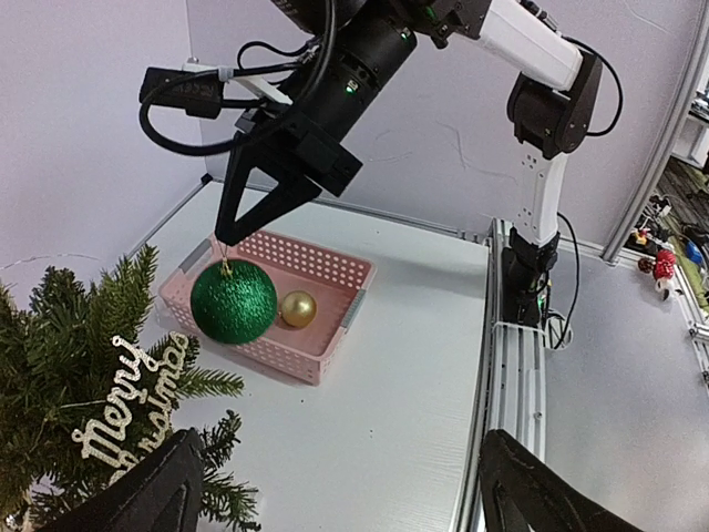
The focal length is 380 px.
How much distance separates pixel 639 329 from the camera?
606 millimetres

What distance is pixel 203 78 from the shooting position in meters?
0.198

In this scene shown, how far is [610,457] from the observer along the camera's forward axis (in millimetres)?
424

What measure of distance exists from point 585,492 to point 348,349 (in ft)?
1.417

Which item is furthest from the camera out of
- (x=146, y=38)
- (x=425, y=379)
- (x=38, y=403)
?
(x=146, y=38)

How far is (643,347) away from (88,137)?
1.125 m

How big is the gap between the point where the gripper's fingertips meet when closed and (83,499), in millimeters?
191

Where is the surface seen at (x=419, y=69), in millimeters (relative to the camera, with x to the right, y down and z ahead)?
(144, -365, 652)

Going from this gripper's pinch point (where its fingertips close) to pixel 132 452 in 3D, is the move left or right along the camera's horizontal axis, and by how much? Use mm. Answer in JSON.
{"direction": "left", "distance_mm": 120}

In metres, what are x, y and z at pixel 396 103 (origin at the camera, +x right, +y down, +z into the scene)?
(0.104, -0.314, 0.712)

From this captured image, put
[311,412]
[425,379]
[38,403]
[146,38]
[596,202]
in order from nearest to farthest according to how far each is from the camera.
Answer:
[38,403] < [311,412] < [425,379] < [146,38] < [596,202]

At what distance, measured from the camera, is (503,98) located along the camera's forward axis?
0.640 meters

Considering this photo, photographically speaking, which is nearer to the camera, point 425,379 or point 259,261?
point 425,379

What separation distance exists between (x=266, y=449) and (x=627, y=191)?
0.851 metres

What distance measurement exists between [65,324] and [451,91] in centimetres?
71.0

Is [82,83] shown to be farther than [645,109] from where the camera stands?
No

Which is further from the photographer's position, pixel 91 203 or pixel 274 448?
pixel 91 203

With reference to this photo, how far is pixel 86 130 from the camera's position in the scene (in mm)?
538

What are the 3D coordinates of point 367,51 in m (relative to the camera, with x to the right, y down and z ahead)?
(0.015, -0.140, 0.228)

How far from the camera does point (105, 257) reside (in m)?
0.670

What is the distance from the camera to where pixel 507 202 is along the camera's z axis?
2.564ft

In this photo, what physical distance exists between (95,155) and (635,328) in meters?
1.113

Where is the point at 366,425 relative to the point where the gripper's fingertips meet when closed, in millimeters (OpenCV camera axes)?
(31, 177, 396)

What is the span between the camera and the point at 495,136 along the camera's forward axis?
0.697 meters

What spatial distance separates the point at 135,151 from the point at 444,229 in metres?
0.706

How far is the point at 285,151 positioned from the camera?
237mm

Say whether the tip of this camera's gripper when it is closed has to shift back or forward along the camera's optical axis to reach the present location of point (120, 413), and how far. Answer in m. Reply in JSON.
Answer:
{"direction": "forward", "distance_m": 0.078}
